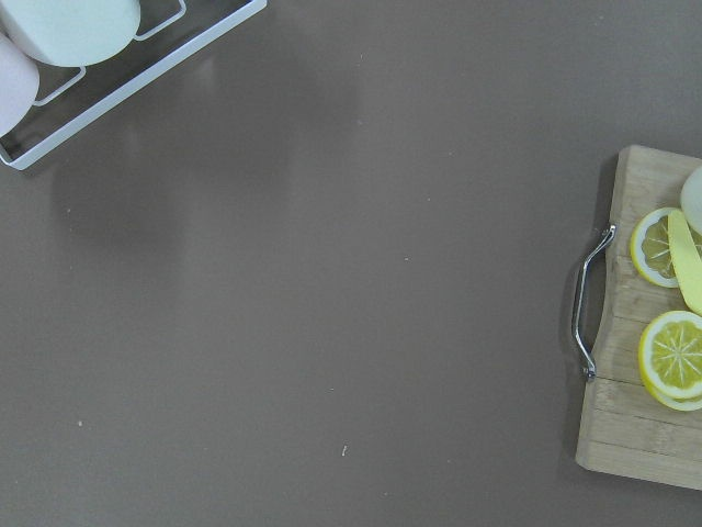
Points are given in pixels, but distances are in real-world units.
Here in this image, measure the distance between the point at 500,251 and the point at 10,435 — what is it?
1.237 feet

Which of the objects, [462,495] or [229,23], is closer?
[462,495]

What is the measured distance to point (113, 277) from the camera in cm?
37.2

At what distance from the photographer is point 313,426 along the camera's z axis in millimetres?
366

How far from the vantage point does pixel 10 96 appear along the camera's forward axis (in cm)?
29.5

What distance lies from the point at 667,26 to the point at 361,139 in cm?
26.3

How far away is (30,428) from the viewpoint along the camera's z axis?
360 millimetres

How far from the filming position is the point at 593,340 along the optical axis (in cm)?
37.9

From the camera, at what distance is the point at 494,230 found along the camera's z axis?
0.384 meters

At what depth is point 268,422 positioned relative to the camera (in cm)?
36.5

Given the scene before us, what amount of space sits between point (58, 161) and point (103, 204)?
4.7 centimetres

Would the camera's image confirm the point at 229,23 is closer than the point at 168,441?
No

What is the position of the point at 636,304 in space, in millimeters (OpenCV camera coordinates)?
(206, 28, 368)

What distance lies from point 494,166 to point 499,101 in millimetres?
52

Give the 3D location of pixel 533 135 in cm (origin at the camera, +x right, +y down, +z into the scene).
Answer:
(14.0, -10.1, 39.3)

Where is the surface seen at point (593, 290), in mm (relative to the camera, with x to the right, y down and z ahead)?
(182, 18, 383)

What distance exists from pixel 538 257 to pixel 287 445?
0.230m

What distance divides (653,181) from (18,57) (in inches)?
16.86

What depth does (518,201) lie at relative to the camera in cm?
38.7

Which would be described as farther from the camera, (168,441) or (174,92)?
(174,92)

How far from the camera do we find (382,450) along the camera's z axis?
0.366 metres
